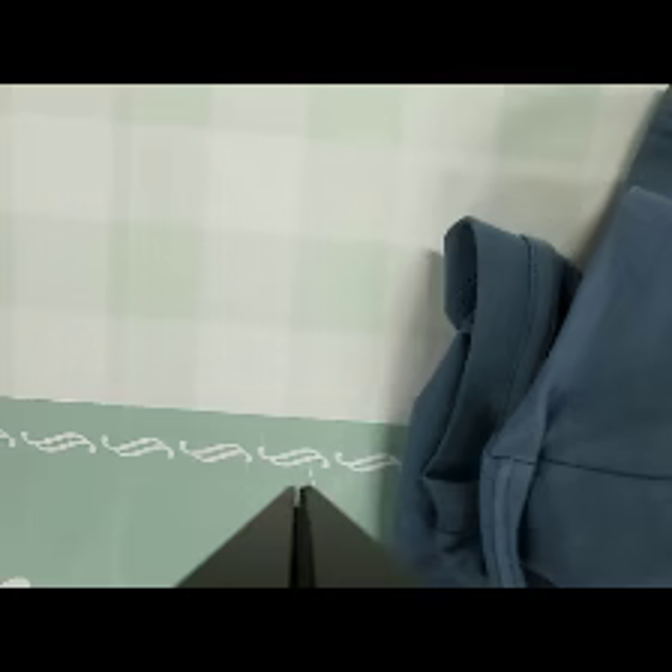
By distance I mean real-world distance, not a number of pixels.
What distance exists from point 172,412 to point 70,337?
0.058m

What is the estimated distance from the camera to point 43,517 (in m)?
0.336

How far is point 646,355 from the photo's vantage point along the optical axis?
307 millimetres

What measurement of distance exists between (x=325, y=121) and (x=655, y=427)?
0.662ft

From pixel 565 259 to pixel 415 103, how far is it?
97 mm

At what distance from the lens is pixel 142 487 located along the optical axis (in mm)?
333

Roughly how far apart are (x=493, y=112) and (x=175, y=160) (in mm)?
141

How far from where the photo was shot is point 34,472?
0.331m

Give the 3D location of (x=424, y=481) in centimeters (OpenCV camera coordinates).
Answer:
(6.2, 5.1, 32.1)

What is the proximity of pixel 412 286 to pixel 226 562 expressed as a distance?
0.206m

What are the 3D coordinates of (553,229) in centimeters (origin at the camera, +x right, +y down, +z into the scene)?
(11.9, -6.6, 31.3)

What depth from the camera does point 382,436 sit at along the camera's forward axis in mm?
333

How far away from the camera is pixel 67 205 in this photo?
1.002 ft

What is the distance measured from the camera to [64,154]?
30.1cm

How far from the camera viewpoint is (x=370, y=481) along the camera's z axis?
1.104 feet

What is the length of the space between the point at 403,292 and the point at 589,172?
0.320 ft

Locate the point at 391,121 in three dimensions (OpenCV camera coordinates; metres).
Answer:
(0.044, -0.111, 0.302)

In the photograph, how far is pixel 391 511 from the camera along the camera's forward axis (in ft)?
1.116
